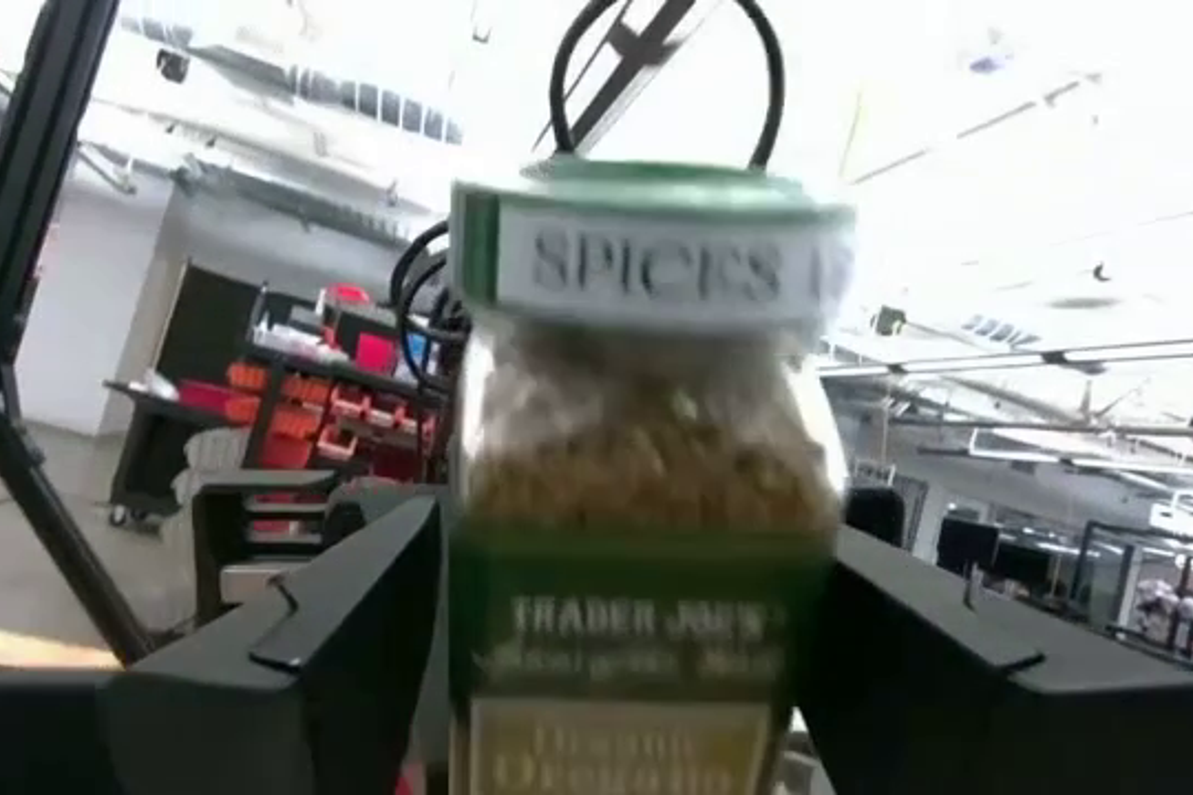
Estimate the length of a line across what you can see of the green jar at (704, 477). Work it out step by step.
Actual size ≈ 3.9 cm
Opposite edges: (459, 476), (843, 478)
Size in pixels = √((843 − 459)² + (478 − 476)²) = 384 px
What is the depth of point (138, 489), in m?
3.641
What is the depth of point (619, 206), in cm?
6.4
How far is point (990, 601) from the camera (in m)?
0.070
